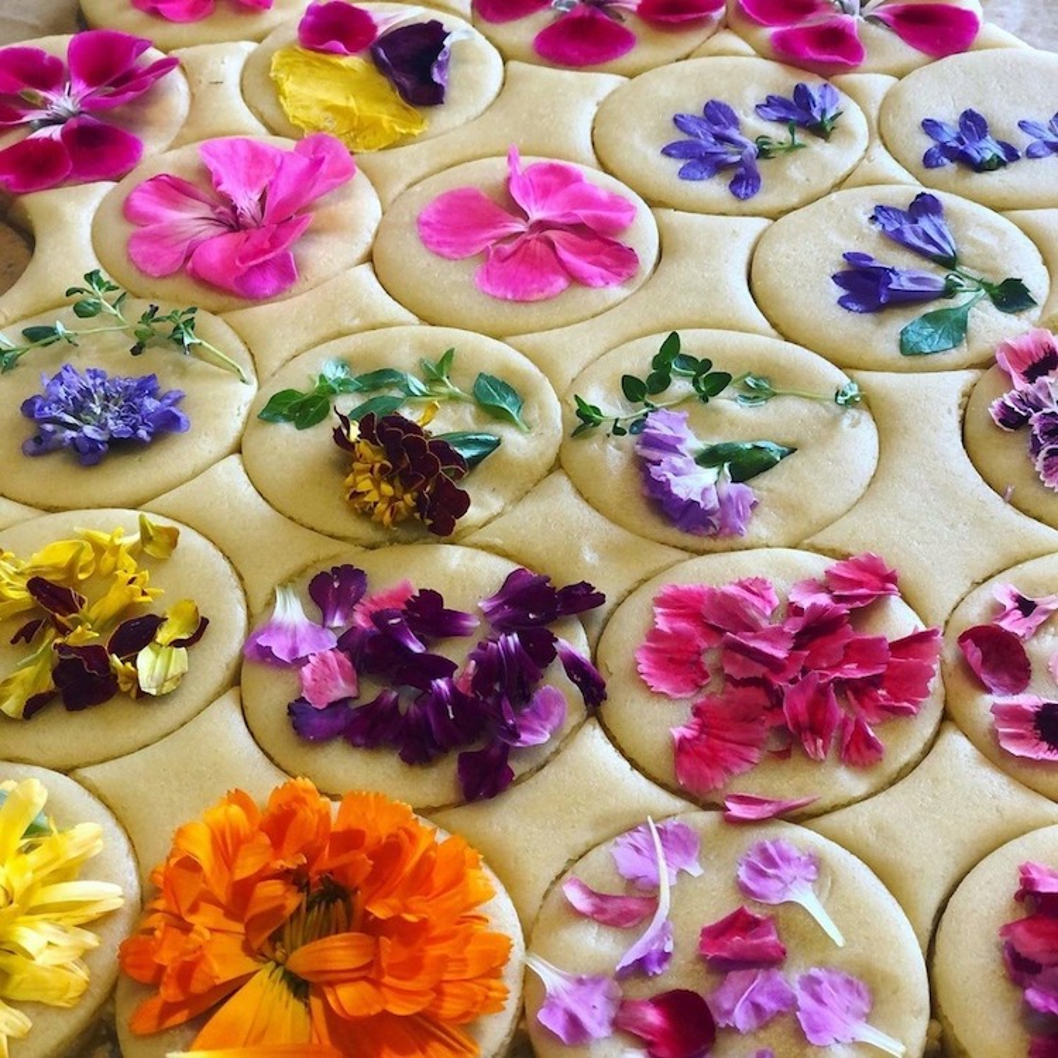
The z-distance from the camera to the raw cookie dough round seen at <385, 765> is 13.3 inches.
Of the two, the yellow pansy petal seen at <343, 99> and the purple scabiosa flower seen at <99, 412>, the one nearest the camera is the purple scabiosa flower.
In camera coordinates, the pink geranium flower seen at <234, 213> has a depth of 16.4 inches.
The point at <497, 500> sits 14.5 inches from the camera.
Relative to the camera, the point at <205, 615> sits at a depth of 14.0 inches.
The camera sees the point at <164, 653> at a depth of 13.8 inches.
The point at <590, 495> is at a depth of 14.5 inches.
